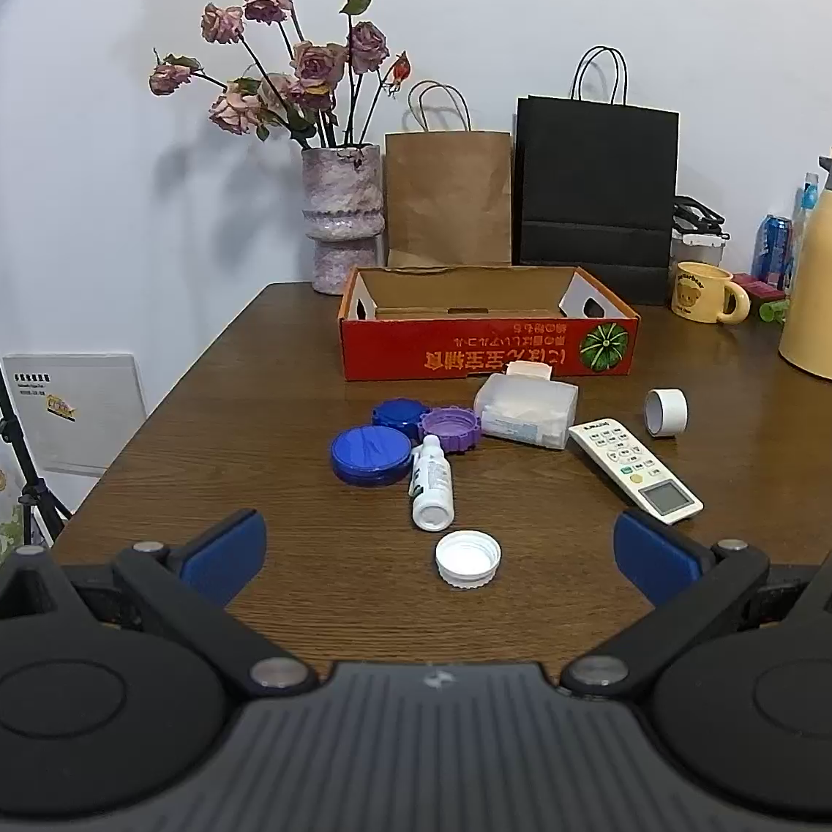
> Is the width of the translucent rectangular plastic container at x=527, y=410 smaller than 20cm? (yes/no)
yes
> From the ridged purple lid at x=451, y=430, which vertical direction in the image leads to the ribbed white cap at x=467, y=557? Say up or down.
down
> Which is it for the red cardboard box at x=487, y=347 to reach the slim white bottle: farther from the camera, or closer to it?
closer
> To reach the slim white bottle in this image, which way should the red cardboard box at x=487, y=347 go vertically?
down
> quick one: does the larger flat blue lid at x=370, y=454 move right or left to get to the translucent rectangular plastic container at x=527, y=410?
right
> Does moving the red cardboard box at x=487, y=347 to where the ribbed white cap at x=467, y=557 is mean moving it farther from the camera or closer to the camera?
closer
> In this photo, would you say the ribbed white cap at x=467, y=557 is down or up from the translucent rectangular plastic container at x=527, y=410?
down
> which direction in depth does the ribbed white cap at x=467, y=557 travel to get to the small dark blue lid at x=400, y=414: farther from the camera or closer to it?
farther
